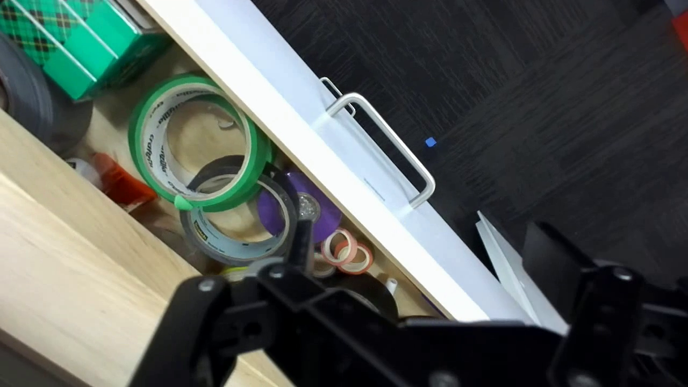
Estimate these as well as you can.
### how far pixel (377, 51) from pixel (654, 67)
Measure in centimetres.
~69.8 cm

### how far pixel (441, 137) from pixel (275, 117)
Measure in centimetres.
~91.7 cm

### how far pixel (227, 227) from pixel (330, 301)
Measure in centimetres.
~30.5 cm

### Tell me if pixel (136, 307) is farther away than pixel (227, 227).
nope

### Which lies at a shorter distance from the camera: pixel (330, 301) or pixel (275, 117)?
pixel (330, 301)

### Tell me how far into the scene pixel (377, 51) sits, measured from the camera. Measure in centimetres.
~100.9 cm

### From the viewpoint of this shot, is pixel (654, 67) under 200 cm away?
yep

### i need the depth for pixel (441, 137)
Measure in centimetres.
~108.9 cm

